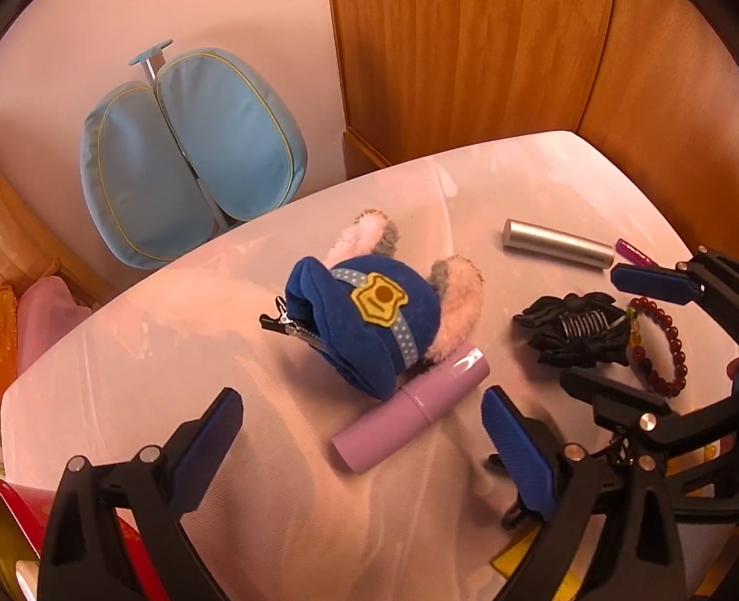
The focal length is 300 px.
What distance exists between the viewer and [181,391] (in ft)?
0.463

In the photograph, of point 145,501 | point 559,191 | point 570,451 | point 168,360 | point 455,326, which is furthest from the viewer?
point 559,191

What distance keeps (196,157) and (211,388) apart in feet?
1.618

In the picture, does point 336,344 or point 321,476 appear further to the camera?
point 321,476

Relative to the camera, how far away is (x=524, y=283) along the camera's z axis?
163 mm

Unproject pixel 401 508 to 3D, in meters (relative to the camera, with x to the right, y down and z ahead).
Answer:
(0.015, 0.093, 0.111)

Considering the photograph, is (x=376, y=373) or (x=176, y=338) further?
(x=176, y=338)

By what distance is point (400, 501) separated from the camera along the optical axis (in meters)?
0.113

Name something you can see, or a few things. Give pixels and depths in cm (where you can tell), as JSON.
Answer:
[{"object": "red tin", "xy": [6, 516]}, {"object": "bracelet", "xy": [663, 350]}, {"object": "lilac tube", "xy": [408, 413], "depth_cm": 11.4}]

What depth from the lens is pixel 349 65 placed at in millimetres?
669

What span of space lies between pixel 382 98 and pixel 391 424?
0.759 metres

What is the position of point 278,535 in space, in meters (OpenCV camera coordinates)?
(-0.042, 0.110, 0.105)

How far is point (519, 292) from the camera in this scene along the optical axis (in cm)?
16.1

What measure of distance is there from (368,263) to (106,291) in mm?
1205

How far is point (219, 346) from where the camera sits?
0.154 meters

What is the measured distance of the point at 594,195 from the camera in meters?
0.204

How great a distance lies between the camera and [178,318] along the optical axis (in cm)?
16.3

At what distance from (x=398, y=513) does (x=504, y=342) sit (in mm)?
101
